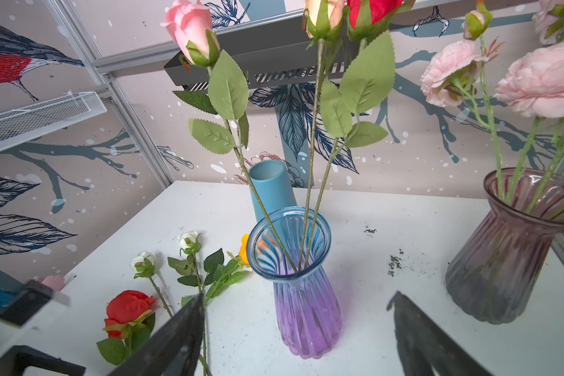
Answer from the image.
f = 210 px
After a quarter turn clockwise, is the blue vase at (274,190) above or below the brown vase at (493,269)?

Above.

If this photo were printed on thin paper and viewed through the back against a light, would the brown vase at (493,269) appear to the left or right of the purple vase at (308,311)?

Left.

Turn the image a quarter turn counterclockwise. Which of the brown vase at (493,269) or the blue vase at (274,190) would then be further left?

The blue vase.

